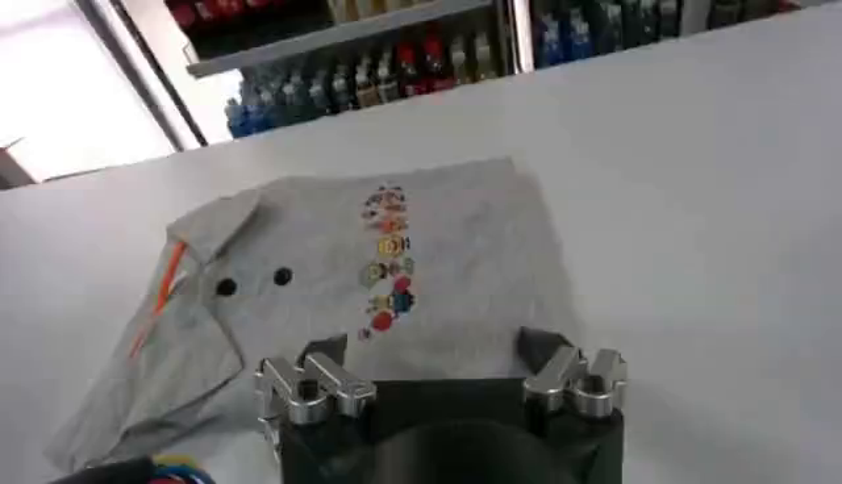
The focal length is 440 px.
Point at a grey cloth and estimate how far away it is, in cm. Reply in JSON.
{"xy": [296, 225], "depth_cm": 34.8}
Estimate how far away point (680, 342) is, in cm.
22.6
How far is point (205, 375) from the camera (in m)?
0.273
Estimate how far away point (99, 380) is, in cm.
30.2
